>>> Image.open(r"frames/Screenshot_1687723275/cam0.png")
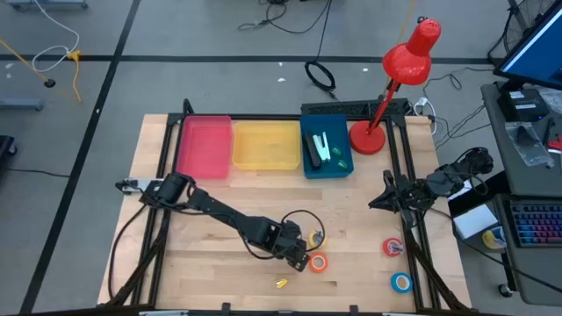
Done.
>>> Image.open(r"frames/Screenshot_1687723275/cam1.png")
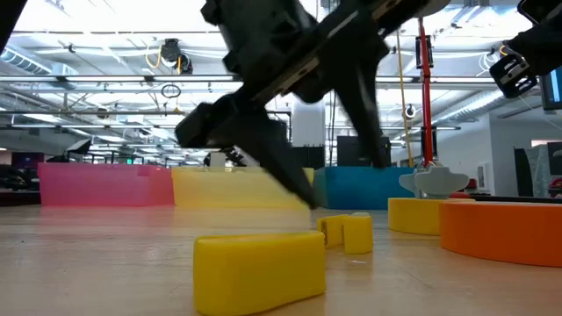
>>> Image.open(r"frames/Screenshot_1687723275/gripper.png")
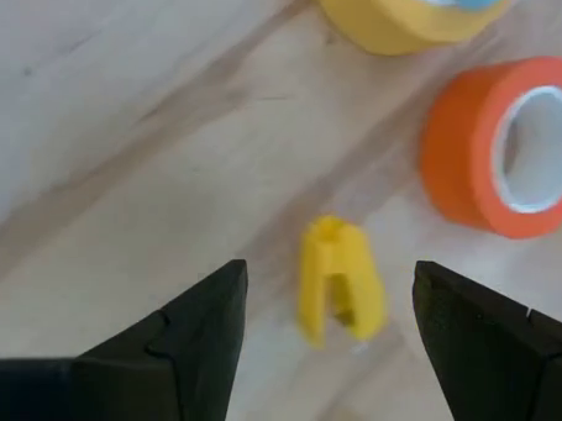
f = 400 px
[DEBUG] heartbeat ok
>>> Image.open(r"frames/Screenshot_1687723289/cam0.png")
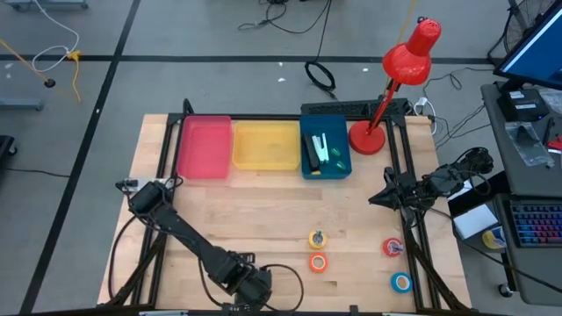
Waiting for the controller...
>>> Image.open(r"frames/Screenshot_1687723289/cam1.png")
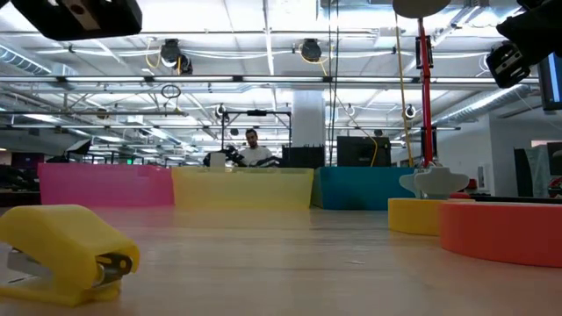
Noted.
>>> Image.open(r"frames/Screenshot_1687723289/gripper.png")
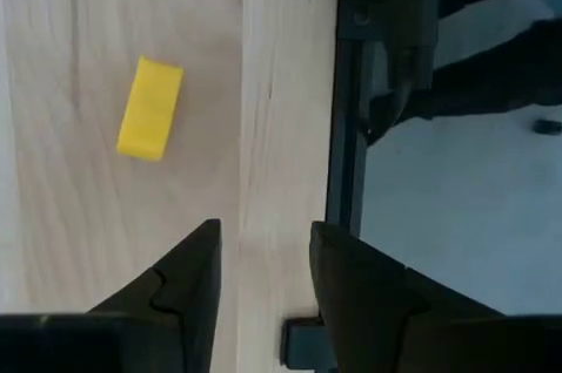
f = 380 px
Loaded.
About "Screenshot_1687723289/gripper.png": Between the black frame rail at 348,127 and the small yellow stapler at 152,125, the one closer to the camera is the small yellow stapler.
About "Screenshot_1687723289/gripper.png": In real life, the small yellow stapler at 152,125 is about 3.7 cm long.
